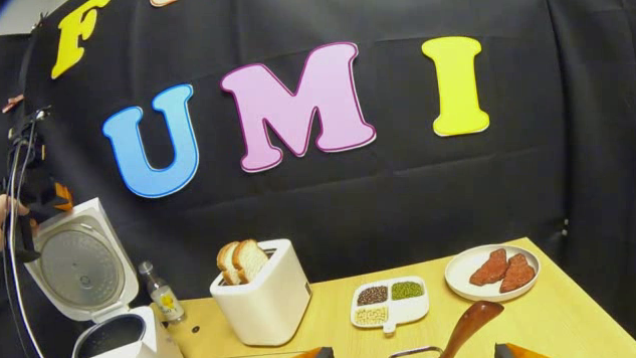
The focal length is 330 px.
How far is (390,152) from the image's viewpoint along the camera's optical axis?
793 millimetres

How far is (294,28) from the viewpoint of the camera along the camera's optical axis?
0.76 m

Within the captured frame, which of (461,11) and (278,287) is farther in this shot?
(461,11)

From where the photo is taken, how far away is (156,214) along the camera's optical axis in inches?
33.53

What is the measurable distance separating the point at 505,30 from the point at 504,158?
1.421ft

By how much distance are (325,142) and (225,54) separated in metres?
0.39

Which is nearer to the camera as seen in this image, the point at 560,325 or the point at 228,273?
the point at 560,325

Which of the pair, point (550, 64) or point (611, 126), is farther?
point (550, 64)

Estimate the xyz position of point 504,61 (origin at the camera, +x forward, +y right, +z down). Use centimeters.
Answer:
(73.0, 48.5, -38.8)

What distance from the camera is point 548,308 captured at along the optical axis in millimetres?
402

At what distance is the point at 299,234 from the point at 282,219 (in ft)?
0.21

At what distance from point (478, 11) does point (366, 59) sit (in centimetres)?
36.9

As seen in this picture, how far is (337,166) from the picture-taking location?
80.9 centimetres

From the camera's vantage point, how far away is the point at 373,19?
29.14 inches

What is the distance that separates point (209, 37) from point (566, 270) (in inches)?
53.26

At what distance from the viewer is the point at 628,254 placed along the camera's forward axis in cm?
54.6

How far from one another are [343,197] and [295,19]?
547 millimetres

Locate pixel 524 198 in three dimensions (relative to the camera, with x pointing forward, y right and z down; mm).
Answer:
(787, 589, 55)

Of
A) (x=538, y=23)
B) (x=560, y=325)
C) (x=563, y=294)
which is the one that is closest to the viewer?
(x=560, y=325)

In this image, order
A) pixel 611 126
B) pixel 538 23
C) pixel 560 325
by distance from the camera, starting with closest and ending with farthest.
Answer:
pixel 560 325 < pixel 611 126 < pixel 538 23

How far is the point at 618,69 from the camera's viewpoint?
0.53m

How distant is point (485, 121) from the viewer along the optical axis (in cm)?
75.7

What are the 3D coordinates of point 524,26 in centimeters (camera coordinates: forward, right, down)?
(70.6, 55.4, -53.8)
